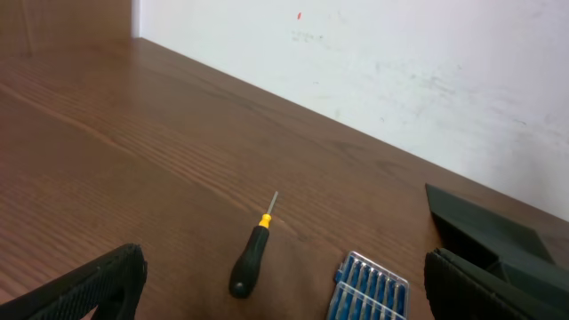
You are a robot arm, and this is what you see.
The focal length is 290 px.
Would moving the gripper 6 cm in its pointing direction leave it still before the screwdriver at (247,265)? yep
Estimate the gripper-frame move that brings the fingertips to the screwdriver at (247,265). left: 3.5 cm, then down: 12.6 cm, then forward: 12.0 cm
